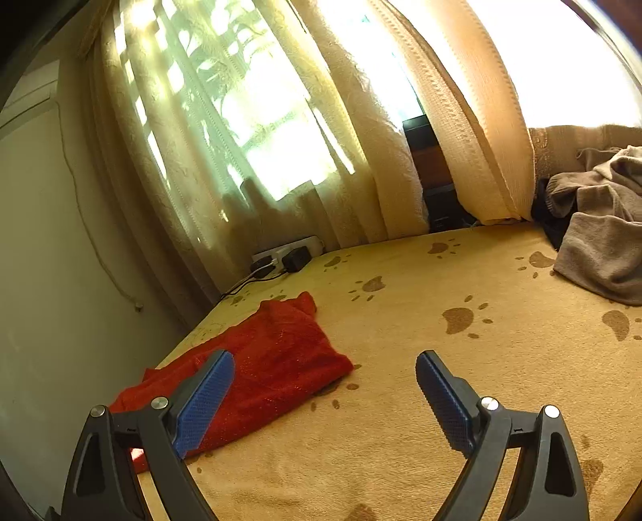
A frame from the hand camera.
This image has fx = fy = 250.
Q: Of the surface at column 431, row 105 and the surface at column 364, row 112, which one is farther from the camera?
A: Farther: the surface at column 364, row 112
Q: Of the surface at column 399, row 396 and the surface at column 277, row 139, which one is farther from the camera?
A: Farther: the surface at column 277, row 139
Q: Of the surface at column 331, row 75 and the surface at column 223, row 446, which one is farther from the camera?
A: Farther: the surface at column 331, row 75
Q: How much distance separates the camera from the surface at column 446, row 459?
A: Roughly 0.125 meters from the viewpoint.
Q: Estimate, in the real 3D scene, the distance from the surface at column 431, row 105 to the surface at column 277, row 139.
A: It comes to 0.337 meters.
